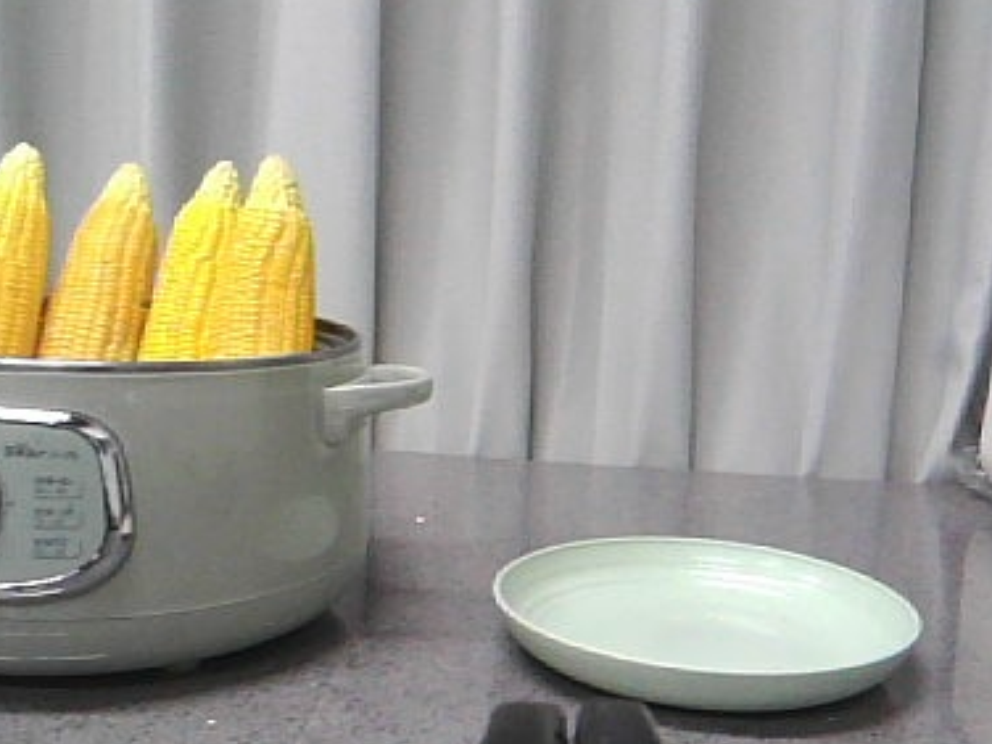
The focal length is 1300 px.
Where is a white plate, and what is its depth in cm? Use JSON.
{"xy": [689, 621], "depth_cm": 63.7}
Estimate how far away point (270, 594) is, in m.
0.55
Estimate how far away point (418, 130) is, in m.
0.99
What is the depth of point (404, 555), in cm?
74.9
